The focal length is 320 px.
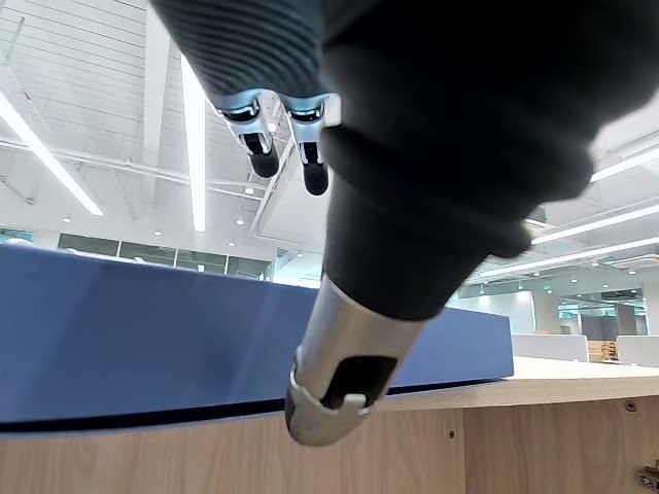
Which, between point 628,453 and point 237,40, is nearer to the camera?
point 237,40

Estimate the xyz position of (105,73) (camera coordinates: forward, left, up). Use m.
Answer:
(2.053, 1.469, 1.220)

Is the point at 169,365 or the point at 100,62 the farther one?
the point at 100,62

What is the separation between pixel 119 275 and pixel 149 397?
0.114 feet

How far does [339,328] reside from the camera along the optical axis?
0.070 meters

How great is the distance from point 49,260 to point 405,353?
89 millimetres

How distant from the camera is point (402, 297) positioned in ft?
0.202

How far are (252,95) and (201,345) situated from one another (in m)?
0.084

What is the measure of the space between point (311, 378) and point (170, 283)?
5.0cm

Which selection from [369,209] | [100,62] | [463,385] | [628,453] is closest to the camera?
[369,209]

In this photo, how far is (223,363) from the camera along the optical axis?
3.98 inches

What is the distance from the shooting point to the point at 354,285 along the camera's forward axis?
0.210 ft

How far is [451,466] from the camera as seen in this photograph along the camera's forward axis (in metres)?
0.542

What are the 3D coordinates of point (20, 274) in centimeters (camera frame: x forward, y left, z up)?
(7.7, 7.6, -0.2)

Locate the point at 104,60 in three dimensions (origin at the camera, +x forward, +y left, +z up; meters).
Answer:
(1.963, 1.413, 1.250)

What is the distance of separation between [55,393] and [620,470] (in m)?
0.525

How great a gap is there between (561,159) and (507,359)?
206 mm

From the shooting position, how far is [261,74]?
9.0cm

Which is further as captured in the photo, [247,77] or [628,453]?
[628,453]

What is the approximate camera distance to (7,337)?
0.075 metres

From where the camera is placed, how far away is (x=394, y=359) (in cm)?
7.2

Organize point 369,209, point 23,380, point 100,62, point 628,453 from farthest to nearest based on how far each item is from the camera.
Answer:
point 100,62
point 628,453
point 23,380
point 369,209

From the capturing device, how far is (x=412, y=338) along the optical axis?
0.070m
